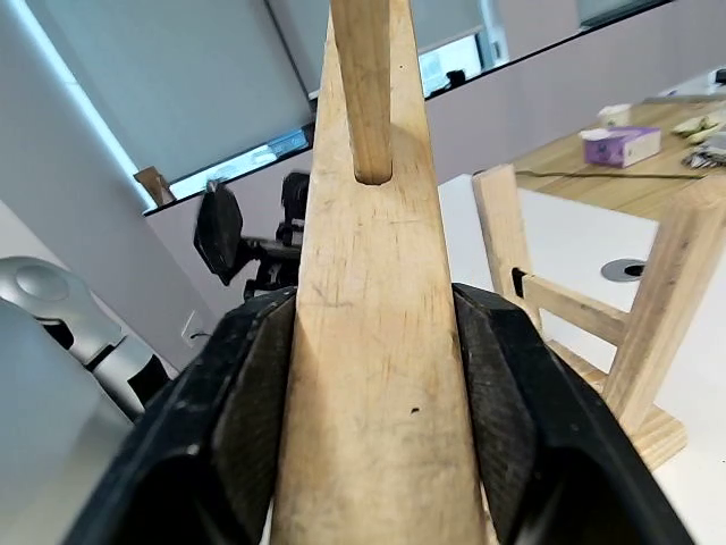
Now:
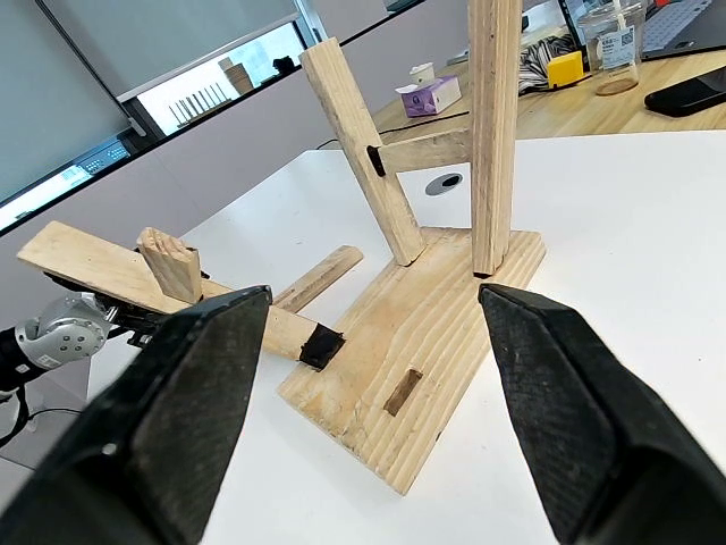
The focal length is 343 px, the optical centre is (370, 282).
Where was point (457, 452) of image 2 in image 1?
out of view
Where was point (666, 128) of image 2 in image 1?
out of view
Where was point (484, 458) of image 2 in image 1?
out of view
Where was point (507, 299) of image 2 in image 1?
on the gripper
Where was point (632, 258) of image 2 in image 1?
out of view
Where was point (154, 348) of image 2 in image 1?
on the gripper
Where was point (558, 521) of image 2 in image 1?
on the gripper
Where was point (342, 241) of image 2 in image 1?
hidden
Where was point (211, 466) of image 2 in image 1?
on the gripper
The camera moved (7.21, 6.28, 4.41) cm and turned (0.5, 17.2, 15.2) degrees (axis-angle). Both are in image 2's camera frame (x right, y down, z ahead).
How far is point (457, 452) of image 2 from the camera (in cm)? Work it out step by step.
Match in image 1: out of view, so can't triangulate
Depth ≈ 22.0 cm
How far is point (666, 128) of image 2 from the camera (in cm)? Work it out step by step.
Match in image 1: out of view, so can't triangulate
Depth ≈ 39.8 cm
